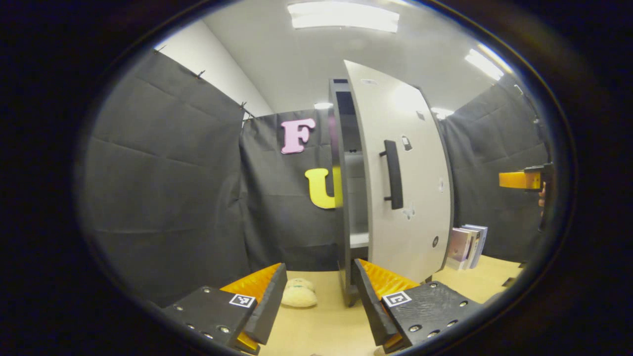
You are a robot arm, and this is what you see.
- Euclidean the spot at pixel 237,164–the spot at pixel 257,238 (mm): 664
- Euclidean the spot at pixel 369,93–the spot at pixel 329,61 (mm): 2272
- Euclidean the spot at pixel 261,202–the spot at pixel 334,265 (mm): 710
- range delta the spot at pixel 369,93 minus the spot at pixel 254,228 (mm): -711
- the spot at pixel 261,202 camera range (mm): 1069
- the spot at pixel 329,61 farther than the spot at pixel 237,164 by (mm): 576
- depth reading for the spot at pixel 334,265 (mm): 895
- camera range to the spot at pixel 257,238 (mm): 994
